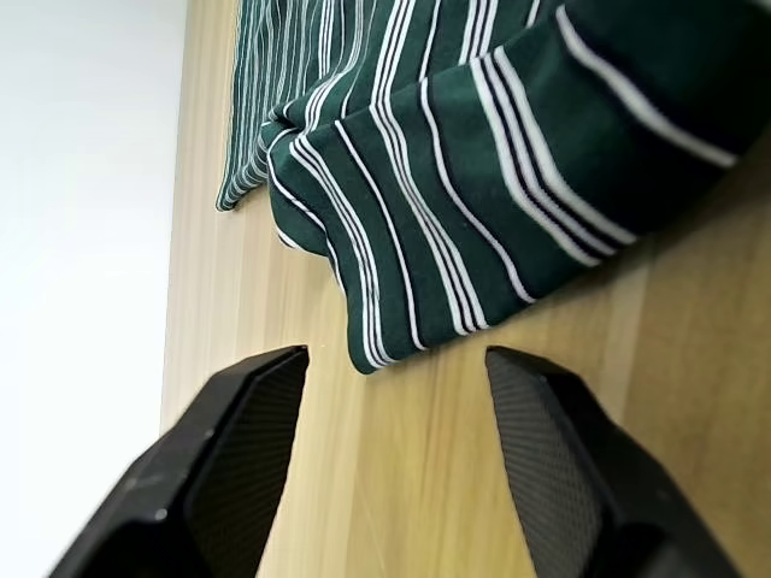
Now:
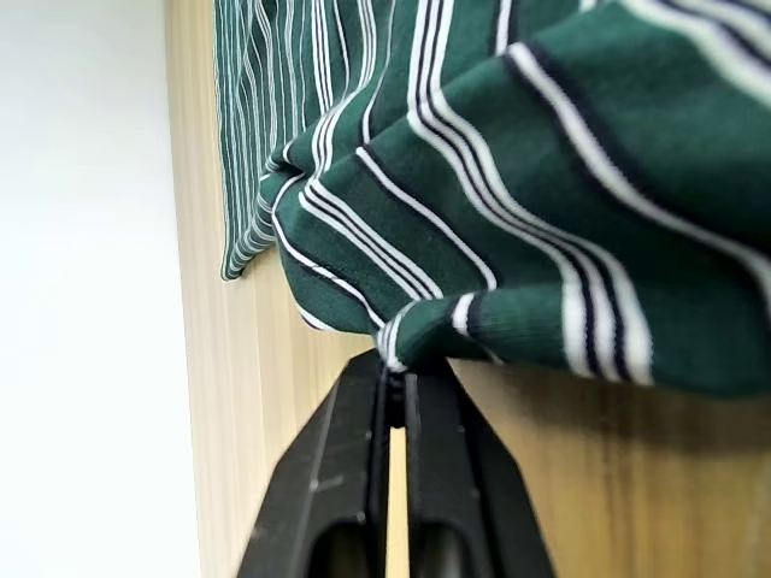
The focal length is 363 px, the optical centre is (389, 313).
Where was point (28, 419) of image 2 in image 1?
[30, 314]
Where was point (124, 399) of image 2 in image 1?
[121, 312]
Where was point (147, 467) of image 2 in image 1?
[134, 378]
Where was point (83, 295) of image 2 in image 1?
[95, 209]
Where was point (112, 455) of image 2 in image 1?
[104, 361]
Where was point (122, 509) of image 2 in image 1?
[106, 410]
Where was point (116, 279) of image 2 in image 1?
[127, 200]
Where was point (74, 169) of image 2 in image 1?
[101, 87]
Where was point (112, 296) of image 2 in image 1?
[122, 215]
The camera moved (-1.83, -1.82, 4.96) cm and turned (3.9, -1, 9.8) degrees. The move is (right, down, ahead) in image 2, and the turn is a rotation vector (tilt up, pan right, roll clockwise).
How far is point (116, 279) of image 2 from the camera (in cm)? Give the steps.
In image 1: (127, 200)
Lens distortion: small
With the camera's turn undone = (127, 200) rotated by (-3.9, 1, -9.8) degrees = (127, 272)
Parallax in x = 127 - 116 = 11 px
Pixels from centre = 127 - 389 = -262 px
Depth = (focal length × move right - pixels from centre × move ahead) / parallax = (363 × (-1.83) - (-262) × 4.96) / 11 = (-664.29 - (-1299.52)) / 11 = 635.23 / 11 = 57.7 cm
